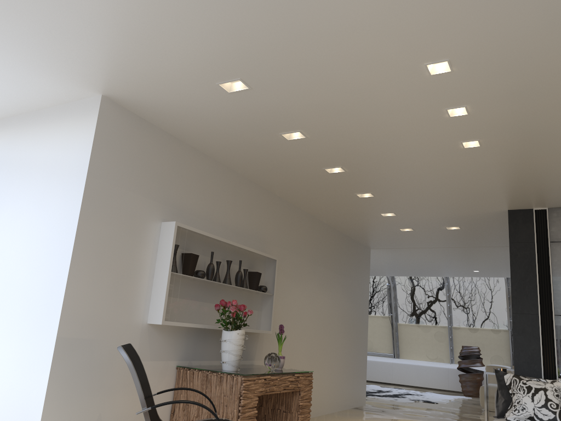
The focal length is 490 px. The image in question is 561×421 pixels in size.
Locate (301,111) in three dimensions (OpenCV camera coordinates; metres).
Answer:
(0.17, -0.82, 4.01)

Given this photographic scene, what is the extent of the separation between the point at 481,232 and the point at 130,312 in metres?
5.62

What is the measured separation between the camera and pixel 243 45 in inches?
124

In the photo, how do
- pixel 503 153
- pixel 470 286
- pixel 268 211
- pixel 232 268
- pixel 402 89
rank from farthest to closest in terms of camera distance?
1. pixel 470 286
2. pixel 268 211
3. pixel 232 268
4. pixel 503 153
5. pixel 402 89

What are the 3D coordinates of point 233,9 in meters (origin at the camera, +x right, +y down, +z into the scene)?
(-0.27, -1.16, 2.81)

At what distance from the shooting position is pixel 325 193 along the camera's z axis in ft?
20.3

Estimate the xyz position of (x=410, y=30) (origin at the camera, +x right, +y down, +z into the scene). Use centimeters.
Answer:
(77, -106, 287)

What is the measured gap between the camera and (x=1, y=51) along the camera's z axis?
3.46m

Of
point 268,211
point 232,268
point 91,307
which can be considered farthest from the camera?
point 268,211

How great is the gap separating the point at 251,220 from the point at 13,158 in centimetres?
261

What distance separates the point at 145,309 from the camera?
4.29 m

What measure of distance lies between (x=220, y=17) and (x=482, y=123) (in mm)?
2303

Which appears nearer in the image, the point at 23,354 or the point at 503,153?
the point at 23,354

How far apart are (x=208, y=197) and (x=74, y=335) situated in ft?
6.62

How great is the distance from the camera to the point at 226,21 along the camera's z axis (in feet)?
9.57

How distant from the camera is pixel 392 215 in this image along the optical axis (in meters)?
6.99

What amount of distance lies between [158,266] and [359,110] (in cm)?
224

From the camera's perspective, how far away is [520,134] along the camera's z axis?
4.09 meters

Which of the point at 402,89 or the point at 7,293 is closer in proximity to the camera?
the point at 402,89

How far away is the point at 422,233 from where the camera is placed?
26.0 ft

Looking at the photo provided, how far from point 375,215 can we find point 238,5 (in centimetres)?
477

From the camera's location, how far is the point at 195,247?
15.3 feet

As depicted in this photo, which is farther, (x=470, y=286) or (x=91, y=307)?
(x=470, y=286)
